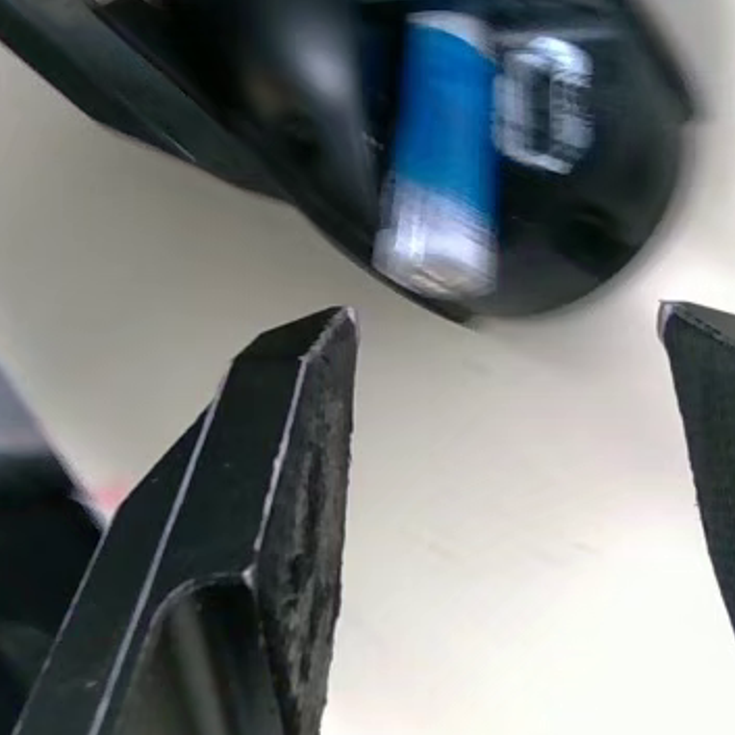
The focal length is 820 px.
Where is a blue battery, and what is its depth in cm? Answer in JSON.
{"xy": [436, 246], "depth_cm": 11.5}
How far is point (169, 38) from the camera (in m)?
0.136
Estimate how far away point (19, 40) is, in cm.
12.7
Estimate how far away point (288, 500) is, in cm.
6.5
